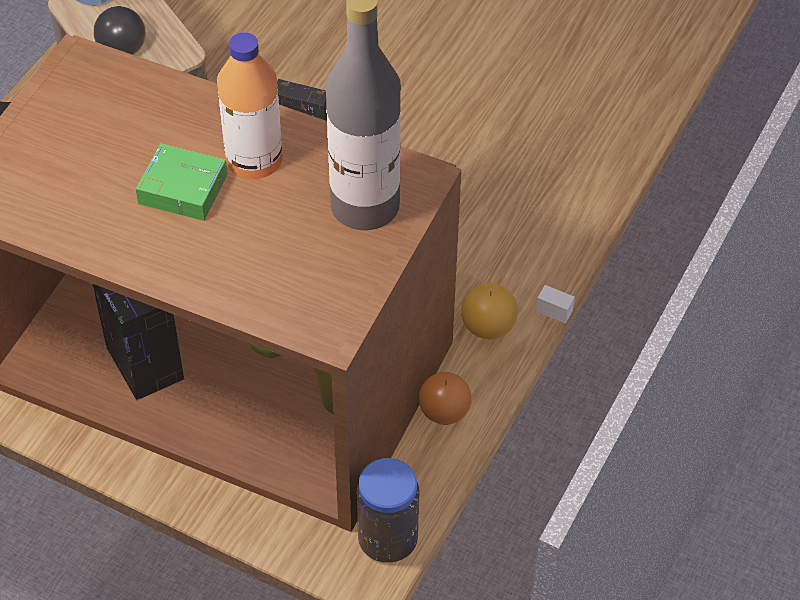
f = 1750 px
Please report the distance between the lens and the bottle located at (363, 126). Report lengths in feet.
5.8 feet.
Find the real distance, not the image one, between the spot at pixel (380, 430) and the box located at (140, 342). Report lengths in feet.
1.0 feet.
Tell me how far into the scene the box located at (140, 342) sits, measured from the camera. Report lengths in feet.
6.8 feet.
How far away from the viewer does the block located at (555, 304) sit? Report lengths in feet.
7.3 feet.
